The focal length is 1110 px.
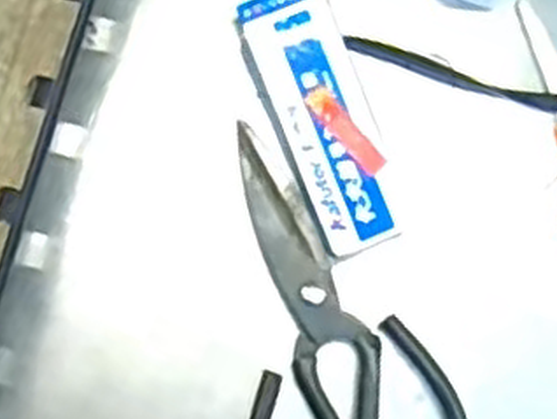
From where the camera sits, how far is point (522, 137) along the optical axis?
517mm

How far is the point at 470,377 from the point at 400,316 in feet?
0.138

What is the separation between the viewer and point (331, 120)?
48.6 centimetres

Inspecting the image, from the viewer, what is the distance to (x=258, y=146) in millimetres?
504

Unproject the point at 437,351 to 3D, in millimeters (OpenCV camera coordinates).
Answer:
(72, 64, 510)

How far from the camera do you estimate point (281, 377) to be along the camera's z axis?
495mm

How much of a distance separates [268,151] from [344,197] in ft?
0.142

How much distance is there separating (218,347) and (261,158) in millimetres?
87

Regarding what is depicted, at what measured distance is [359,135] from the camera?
486 millimetres

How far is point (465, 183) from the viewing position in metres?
0.515

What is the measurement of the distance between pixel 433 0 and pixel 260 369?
0.191 metres

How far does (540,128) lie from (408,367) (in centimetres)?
12.7

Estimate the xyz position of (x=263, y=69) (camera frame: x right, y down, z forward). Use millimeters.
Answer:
(-7, -62, 488)

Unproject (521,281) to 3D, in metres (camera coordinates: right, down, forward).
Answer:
(0.112, 0.033, 0.515)

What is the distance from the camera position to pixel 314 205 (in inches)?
19.24

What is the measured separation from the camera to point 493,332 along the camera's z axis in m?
0.513

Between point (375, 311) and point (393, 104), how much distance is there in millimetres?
94

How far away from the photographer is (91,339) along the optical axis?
49.6 centimetres
